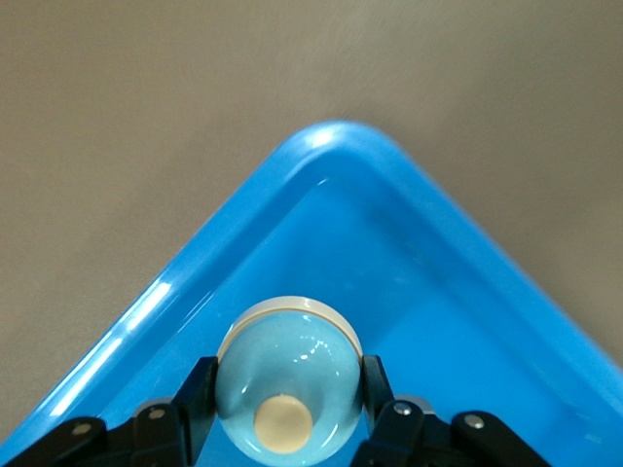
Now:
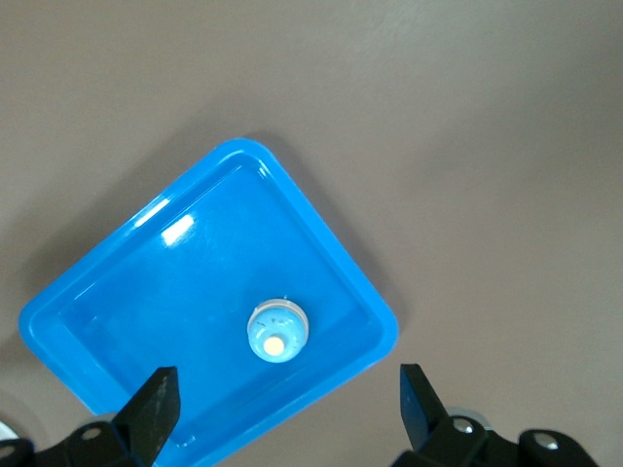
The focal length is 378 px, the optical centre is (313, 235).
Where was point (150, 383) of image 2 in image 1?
on the gripper
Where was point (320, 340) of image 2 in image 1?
out of view
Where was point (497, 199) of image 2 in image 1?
out of view
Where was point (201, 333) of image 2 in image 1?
out of view
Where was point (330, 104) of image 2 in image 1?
[471, 45]
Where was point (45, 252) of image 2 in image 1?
out of view
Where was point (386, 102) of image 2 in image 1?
[572, 25]
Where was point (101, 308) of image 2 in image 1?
out of view
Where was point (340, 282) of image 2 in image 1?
[531, 368]
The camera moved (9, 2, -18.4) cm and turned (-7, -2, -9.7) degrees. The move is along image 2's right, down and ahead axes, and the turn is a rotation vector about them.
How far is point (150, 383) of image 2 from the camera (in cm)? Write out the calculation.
In image 1: it moves with the camera, so can't triangulate
Estimated depth ≈ 13.1 cm
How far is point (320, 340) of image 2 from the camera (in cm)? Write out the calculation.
In image 1: out of view, so can't triangulate
Estimated depth ≈ 41.5 cm
